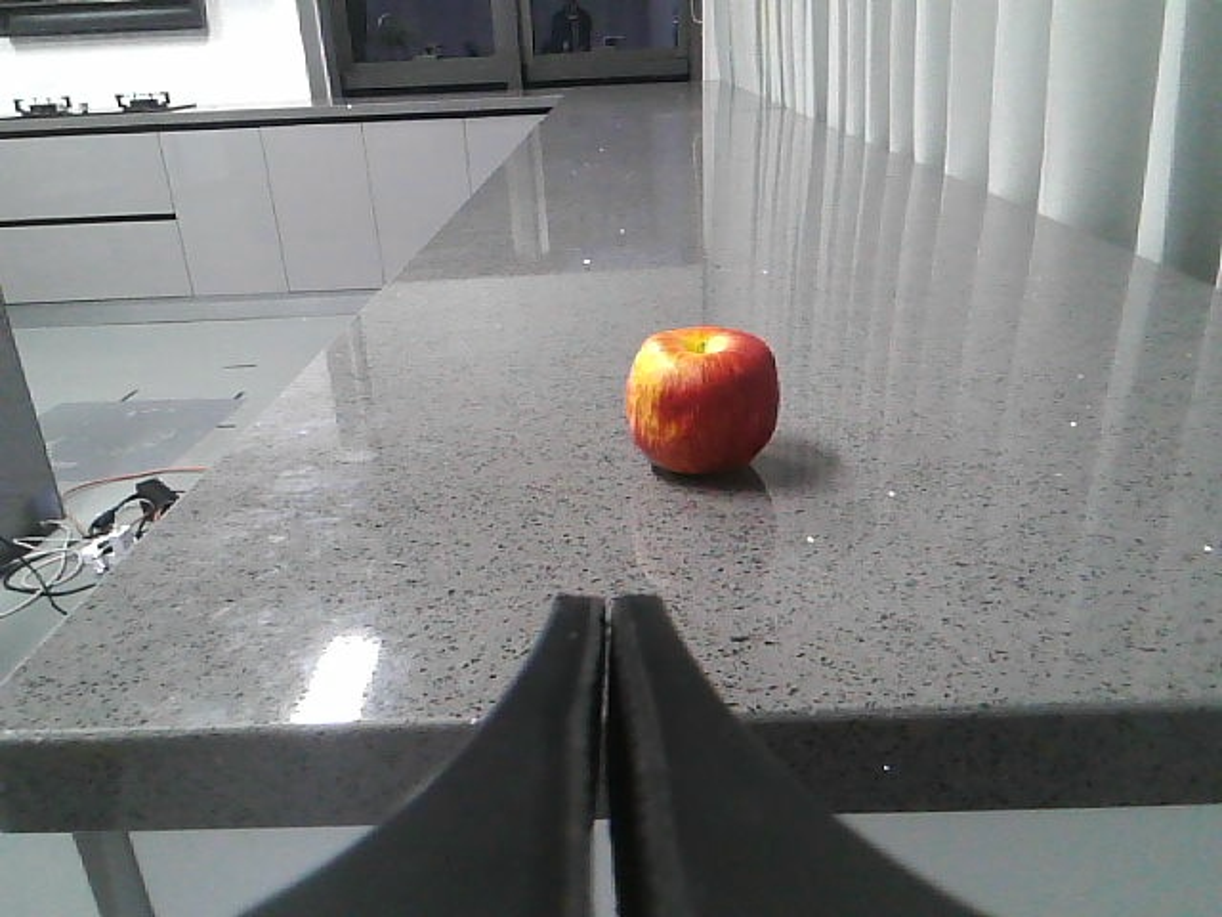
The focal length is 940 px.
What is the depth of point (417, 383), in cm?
59.3
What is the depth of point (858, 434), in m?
0.479
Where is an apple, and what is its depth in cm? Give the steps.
Location: (701, 396)
Endpoints: (627, 400), (778, 400)
Size in pixels = 778 - 627 = 151 px
Physical size: about 6.8 cm
Depth = focal length * physical size / size in pixels = 940 * 6.8 / 151 = 42.3 cm
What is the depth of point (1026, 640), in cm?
31.4
